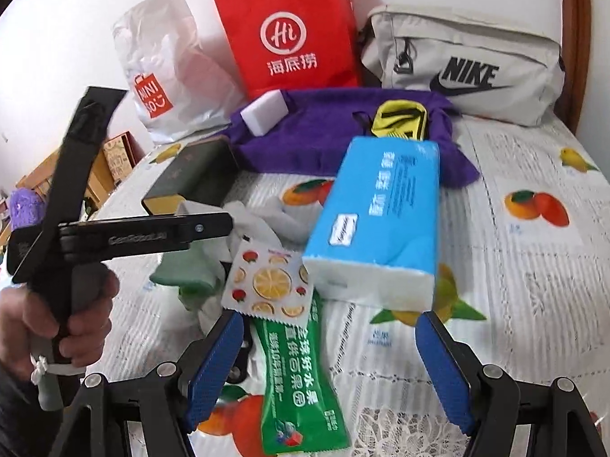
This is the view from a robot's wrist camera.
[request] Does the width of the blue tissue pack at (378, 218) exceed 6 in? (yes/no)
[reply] no
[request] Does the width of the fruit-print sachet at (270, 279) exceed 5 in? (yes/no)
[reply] no
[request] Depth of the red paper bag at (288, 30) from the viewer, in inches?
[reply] The camera is 14.9 in from the red paper bag at (288, 30).
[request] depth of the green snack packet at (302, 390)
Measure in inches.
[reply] 6.6 in or so.
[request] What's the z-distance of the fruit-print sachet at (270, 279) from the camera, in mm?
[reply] 203 mm, roughly.
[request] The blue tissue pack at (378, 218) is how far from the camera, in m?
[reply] That's 0.186 m.
